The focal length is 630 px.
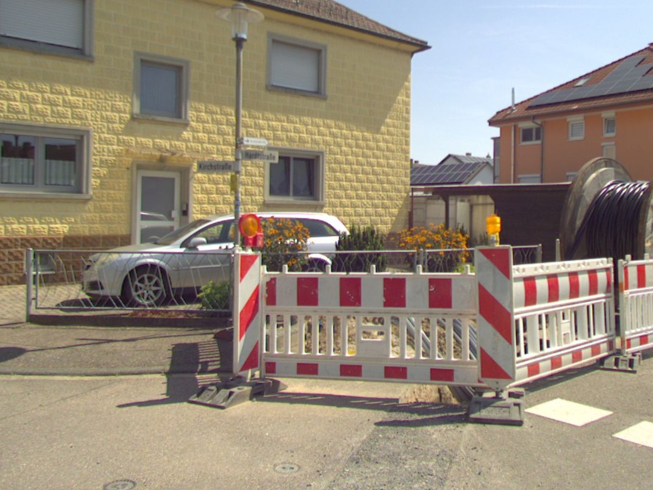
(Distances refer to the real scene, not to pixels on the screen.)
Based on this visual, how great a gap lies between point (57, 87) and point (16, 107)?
0.89 meters

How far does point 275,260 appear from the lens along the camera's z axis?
8884 millimetres

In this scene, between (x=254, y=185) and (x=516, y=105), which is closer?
(x=254, y=185)

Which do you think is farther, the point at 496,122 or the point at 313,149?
the point at 496,122

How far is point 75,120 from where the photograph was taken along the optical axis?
13.4 metres

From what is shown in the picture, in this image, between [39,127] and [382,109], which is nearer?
[39,127]

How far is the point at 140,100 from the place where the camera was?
1444 cm

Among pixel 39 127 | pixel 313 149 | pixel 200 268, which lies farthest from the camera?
pixel 313 149

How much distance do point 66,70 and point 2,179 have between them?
2.50m

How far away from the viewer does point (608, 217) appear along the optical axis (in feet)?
30.2

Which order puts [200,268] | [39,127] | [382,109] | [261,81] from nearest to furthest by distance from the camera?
[200,268] < [39,127] < [261,81] < [382,109]

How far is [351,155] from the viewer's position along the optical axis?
1772 cm

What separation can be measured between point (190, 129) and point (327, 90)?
4255 mm

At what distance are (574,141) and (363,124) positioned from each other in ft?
58.9

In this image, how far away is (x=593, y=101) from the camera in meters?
30.1

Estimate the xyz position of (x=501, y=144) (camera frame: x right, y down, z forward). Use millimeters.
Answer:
(10075, -5620, 35197)

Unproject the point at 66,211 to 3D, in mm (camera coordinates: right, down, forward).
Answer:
(-5373, -702, 13376)

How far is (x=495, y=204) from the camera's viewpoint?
1682cm

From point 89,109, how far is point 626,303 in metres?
11.4

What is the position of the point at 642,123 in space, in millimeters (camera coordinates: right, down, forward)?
(14923, -5555, 28441)

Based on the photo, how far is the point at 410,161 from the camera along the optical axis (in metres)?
19.1

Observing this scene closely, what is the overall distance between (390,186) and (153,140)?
287 inches

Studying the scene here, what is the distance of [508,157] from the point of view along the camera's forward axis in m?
34.8
